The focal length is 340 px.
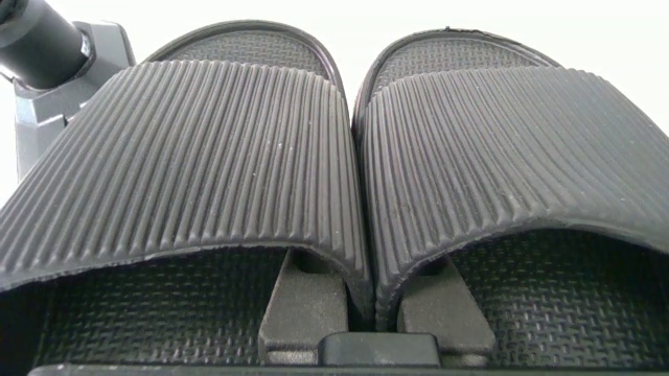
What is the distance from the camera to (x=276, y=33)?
0.146 m

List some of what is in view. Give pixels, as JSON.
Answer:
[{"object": "black slippers", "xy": [345, 157]}]
